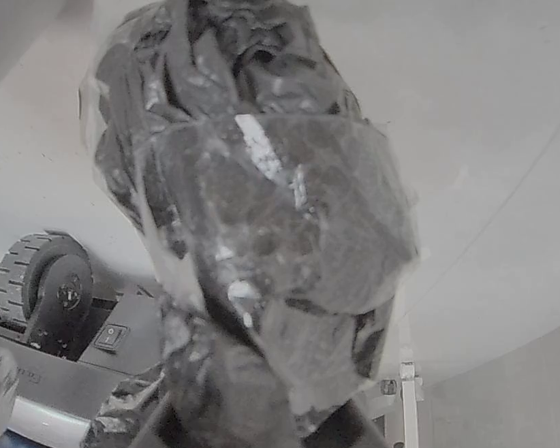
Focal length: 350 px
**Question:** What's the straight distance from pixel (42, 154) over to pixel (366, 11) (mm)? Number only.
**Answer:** 304

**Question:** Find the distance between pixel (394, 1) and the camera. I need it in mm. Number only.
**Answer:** 159

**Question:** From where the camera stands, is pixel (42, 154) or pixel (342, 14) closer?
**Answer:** pixel (342, 14)

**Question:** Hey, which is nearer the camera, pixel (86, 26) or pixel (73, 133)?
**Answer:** pixel (86, 26)

